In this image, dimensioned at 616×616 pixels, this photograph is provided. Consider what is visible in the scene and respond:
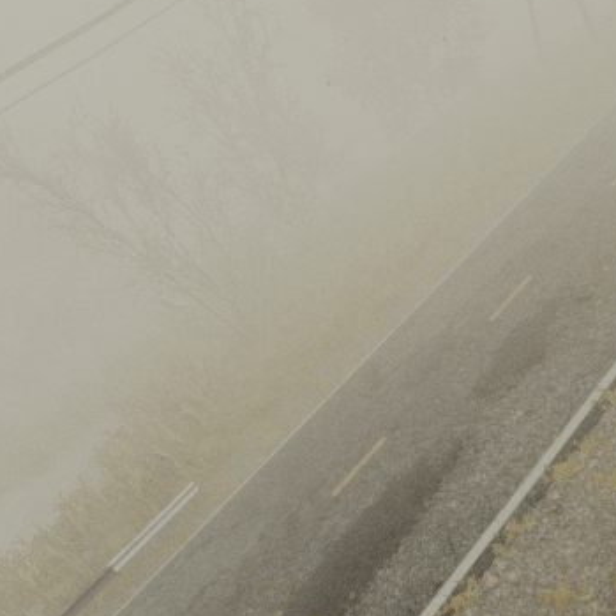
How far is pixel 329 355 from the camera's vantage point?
56.3 ft

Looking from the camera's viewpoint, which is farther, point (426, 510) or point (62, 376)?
point (62, 376)

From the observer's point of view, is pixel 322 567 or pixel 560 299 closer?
pixel 322 567

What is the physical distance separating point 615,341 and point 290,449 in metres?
7.59

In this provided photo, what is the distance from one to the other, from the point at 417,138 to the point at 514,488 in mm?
31638

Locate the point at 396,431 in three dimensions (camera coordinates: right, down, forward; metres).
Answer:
(1.77, 2.45, 10.75)

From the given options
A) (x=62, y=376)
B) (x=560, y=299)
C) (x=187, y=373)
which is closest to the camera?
(x=560, y=299)

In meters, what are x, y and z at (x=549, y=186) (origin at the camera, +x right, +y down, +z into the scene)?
(7.13, -3.49, 16.39)

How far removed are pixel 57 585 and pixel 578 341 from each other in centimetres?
1409

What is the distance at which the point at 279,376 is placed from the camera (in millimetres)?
17650

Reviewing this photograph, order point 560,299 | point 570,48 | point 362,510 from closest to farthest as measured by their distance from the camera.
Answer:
point 362,510
point 560,299
point 570,48

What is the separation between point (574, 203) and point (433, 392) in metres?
6.85

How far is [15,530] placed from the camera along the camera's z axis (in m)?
24.3

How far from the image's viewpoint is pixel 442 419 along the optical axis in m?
10.1

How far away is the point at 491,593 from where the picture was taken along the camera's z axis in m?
6.62

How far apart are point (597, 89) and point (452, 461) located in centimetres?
1932

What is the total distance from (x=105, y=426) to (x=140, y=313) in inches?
844

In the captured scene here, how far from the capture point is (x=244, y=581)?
9874 millimetres

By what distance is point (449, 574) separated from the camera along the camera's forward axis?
7141 millimetres

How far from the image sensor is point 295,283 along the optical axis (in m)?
26.7

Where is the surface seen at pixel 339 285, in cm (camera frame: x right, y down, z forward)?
(134, -75, 2178)

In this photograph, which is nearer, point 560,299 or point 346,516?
point 346,516

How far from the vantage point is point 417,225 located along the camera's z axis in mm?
21246
